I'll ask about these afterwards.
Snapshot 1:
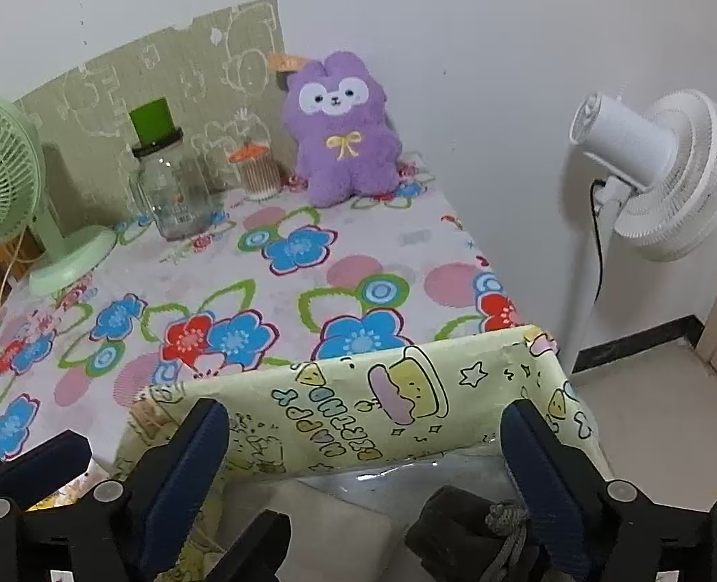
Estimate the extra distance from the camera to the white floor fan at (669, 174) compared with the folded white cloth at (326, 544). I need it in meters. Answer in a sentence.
From the camera, the white floor fan at (669, 174) is more distant than the folded white cloth at (326, 544) by 0.293m.
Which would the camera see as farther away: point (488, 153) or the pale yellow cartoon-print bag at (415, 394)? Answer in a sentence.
Between point (488, 153) and the pale yellow cartoon-print bag at (415, 394), the greater distance from the camera belongs to point (488, 153).
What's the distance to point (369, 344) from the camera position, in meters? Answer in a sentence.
The z-distance from the camera to point (369, 344) is 0.324m.
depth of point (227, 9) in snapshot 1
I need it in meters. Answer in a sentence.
The distance between the lens and point (227, 9) in snapshot 1 is 0.483m.
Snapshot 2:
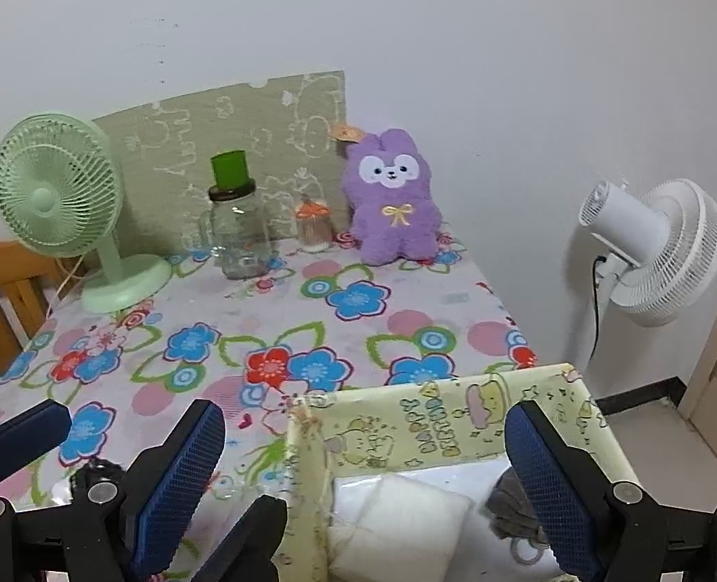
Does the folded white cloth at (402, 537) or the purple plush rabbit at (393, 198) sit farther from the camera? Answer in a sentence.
Of the pair the folded white cloth at (402, 537) and the purple plush rabbit at (393, 198), the one farther out is the purple plush rabbit.
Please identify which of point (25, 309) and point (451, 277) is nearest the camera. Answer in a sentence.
Between point (25, 309) and point (451, 277), the one closer to the camera is point (451, 277).
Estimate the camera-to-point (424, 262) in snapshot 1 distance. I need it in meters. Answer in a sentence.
From where the picture was taken, point (424, 262) in snapshot 1 is about 0.395m away.
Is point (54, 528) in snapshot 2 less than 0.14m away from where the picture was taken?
yes
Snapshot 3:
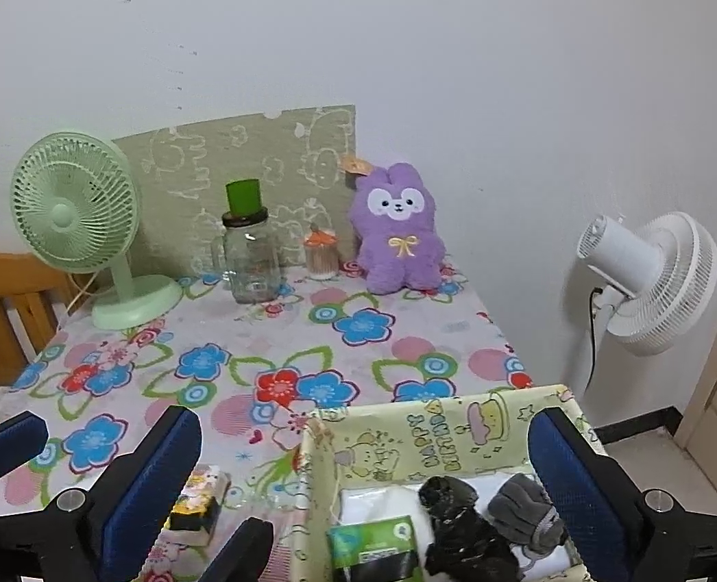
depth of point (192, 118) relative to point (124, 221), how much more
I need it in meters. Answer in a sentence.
Seen from the camera, point (192, 118) lies further off than point (124, 221) by about 0.129m.
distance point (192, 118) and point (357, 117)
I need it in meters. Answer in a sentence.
The estimated distance from point (357, 117) to point (192, 118) is 0.286m.
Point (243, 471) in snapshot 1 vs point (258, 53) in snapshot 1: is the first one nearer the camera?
yes
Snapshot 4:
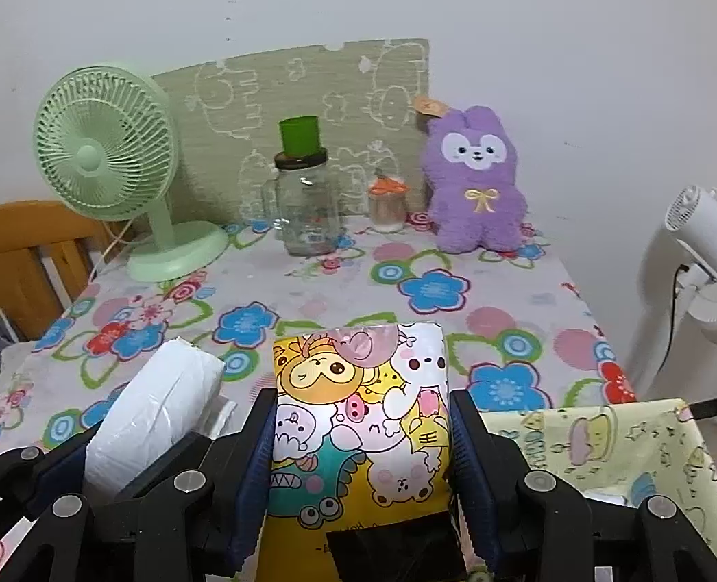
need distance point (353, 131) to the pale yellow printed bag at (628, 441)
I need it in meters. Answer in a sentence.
The 3D distance between point (353, 131) and the pale yellow printed bag at (628, 441) comes to 0.566m.
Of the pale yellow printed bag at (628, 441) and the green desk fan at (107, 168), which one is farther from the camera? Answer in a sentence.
From the camera's viewpoint, the farther of the green desk fan at (107, 168) and the pale yellow printed bag at (628, 441) is the green desk fan.
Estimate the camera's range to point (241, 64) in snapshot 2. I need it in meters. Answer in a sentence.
The camera sees point (241, 64) in snapshot 2 at a depth of 0.593m.
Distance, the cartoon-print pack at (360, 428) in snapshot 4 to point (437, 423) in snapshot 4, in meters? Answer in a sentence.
In the real scene, the cartoon-print pack at (360, 428) in snapshot 4 and point (437, 423) in snapshot 4 are separated by 0.019m, point to point.
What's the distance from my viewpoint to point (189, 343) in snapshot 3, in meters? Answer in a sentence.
Point (189, 343) in snapshot 3 sits 0.557m from the camera.
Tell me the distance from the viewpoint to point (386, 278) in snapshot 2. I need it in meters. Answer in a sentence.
Point (386, 278) in snapshot 2 appears at a camera distance of 0.590m.
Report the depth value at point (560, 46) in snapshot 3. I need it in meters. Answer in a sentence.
The distance from the camera to point (560, 46) in snapshot 3 is 0.627m.
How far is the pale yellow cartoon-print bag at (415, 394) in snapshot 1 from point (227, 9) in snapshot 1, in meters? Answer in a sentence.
Point (227, 9) in snapshot 1 lies at a distance from the pale yellow cartoon-print bag at (415, 394) in snapshot 1 of about 0.576m.
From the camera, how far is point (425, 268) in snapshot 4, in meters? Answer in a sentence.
Along the camera's viewing axis, point (425, 268) in snapshot 4 is 0.530m out.
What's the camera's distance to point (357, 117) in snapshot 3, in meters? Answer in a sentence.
The distance between the lens and point (357, 117) in snapshot 3 is 0.675m.
